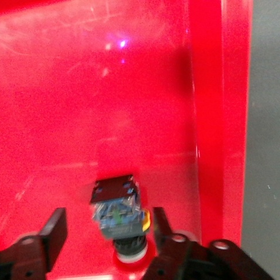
Side of the red tray near (216, 117) with respect to the end effector: left or right?
Options: left | right
right
What's the left-right and up-down distance between where the gripper is pointing and the button near (119, 219)?
Right by 0.7 cm; up by 0.4 cm
how far ahead of the gripper tips is the button near (119, 219) along its axis
0.7 cm
